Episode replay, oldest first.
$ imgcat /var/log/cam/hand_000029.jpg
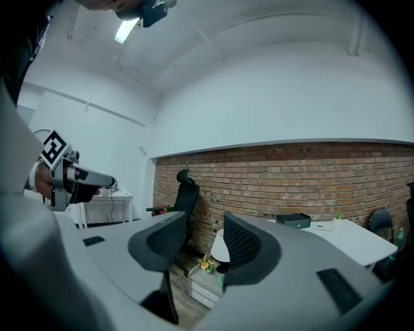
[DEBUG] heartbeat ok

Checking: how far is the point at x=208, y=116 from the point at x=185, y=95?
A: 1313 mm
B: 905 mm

B

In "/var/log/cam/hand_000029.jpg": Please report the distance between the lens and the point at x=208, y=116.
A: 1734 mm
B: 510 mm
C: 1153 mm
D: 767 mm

C

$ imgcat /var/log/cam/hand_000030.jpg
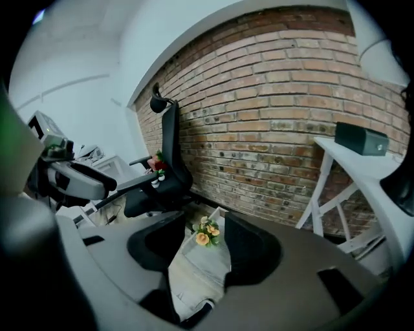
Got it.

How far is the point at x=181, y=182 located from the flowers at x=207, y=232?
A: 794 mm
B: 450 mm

B

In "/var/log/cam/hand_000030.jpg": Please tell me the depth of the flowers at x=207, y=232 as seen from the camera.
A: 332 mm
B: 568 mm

A

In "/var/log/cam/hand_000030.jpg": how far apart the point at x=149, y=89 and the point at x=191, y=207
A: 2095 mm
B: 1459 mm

B

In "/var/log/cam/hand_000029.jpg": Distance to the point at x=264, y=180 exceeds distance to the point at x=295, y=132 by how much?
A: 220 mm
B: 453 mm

A

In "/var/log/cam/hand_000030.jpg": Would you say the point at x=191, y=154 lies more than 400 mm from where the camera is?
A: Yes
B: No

A

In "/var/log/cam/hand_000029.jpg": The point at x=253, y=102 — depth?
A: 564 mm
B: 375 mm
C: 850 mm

C

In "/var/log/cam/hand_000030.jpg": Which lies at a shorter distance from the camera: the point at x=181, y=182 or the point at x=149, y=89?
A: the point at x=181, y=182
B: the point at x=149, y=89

A

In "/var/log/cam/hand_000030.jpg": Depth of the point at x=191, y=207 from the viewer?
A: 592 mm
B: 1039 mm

B

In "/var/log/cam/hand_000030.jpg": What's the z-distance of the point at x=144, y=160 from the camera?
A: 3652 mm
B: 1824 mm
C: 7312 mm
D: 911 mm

D

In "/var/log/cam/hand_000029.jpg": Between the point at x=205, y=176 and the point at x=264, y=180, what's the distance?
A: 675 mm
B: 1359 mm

A

